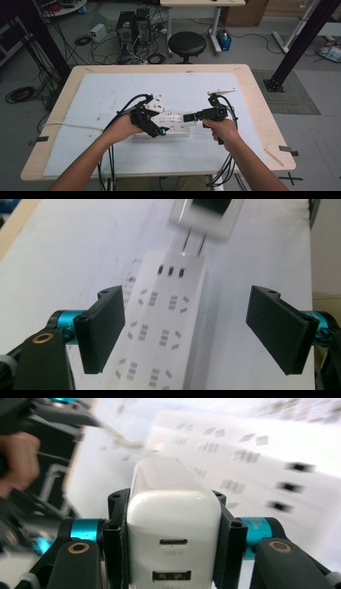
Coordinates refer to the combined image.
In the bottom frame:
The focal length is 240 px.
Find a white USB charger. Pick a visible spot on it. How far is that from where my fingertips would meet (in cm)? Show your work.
Where the fingertips would meet: pixel (159, 527), depth ≈ 11.2 cm
White USB charger: pixel (172, 559), depth ≈ 9.0 cm
Ahead = object depth − fingertip depth = 9.0 − 11.2 = -2.2 cm
Right of the fingertips ≈ 0.3 cm
Down from the fingertips ≈ 1.0 cm
Distance = √(ahead² + right² + down²) = √((-2.2)² + 0.3² + 1.0²) = 2.4 cm
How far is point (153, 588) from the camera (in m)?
0.09
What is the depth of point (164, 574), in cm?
9.2
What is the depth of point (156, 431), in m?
0.28
